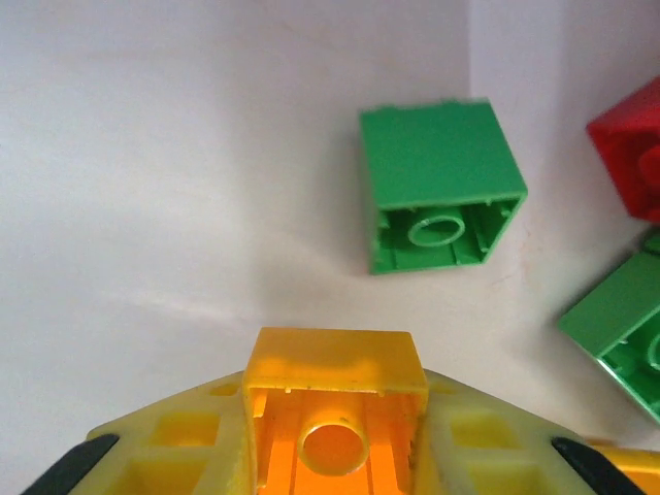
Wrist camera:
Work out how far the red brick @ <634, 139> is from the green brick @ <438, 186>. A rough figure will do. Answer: About 2 inches
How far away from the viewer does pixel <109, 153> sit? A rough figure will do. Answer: About 4 inches
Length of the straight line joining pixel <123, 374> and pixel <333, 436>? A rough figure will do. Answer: About 3 inches
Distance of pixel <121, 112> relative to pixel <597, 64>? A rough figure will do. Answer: About 5 inches
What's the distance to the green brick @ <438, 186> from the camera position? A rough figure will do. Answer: About 3 inches
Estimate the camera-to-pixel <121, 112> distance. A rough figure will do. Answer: About 4 inches
